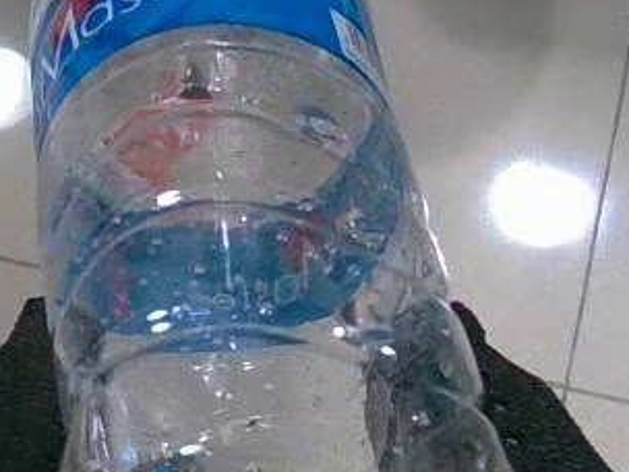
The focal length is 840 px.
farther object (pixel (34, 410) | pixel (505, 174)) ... pixel (505, 174)
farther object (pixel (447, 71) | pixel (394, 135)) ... pixel (447, 71)
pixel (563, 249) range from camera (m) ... 0.70
